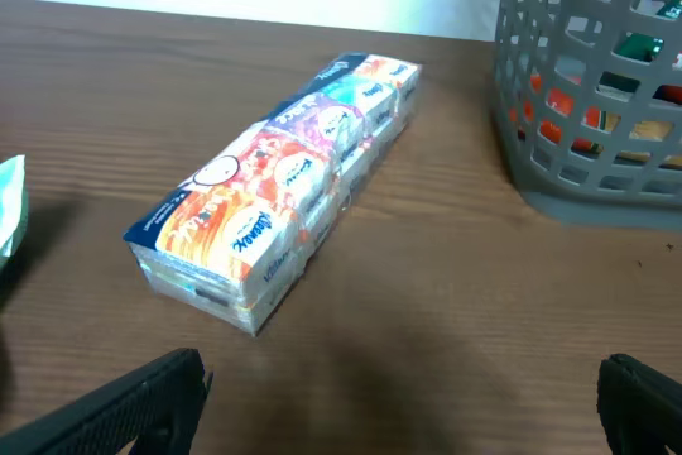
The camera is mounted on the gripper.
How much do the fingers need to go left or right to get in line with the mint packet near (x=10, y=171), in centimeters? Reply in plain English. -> The off-center distance of the mint packet near (x=10, y=171) from the gripper centerline is 22.0 centimeters left.
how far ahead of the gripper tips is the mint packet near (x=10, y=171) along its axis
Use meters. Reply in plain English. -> The fingertips would come level with the mint packet near (x=10, y=171) after a forward move of 0.148 meters.
